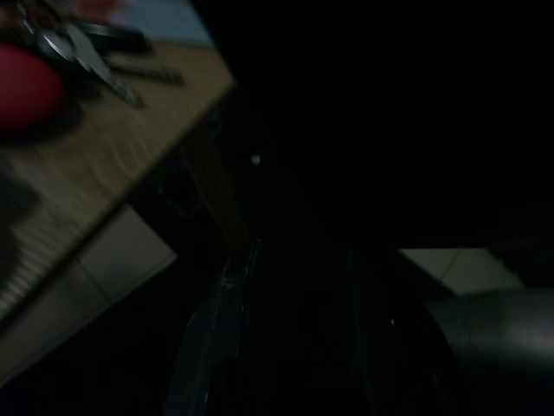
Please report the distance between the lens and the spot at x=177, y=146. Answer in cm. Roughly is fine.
18 centimeters
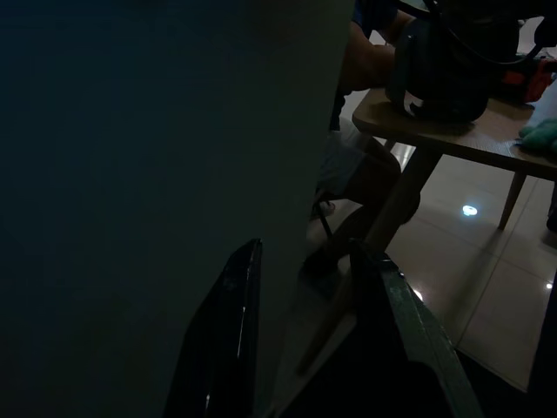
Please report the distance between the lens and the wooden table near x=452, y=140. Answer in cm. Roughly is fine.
53 centimeters
